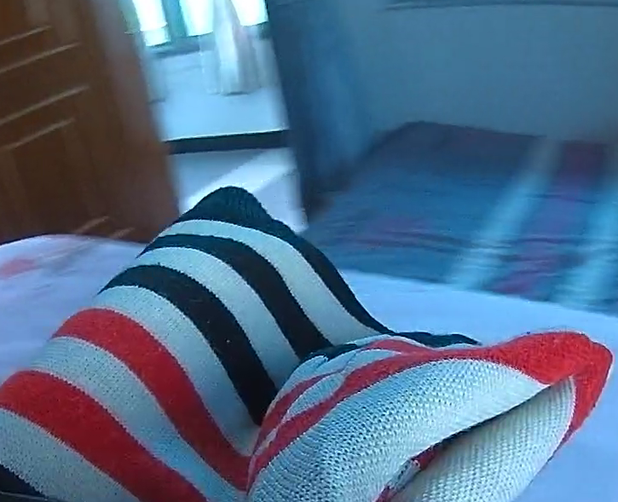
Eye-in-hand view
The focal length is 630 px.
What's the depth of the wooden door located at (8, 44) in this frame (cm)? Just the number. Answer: 195.2
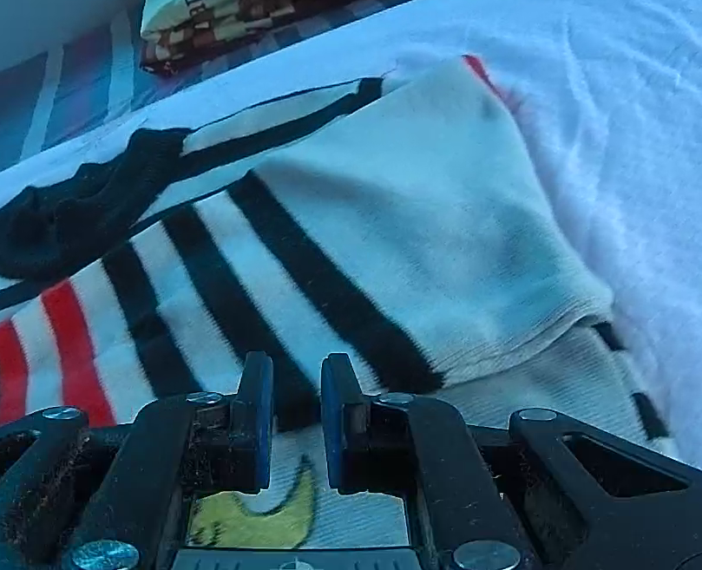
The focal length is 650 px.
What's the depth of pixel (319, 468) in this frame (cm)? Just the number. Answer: 21.0
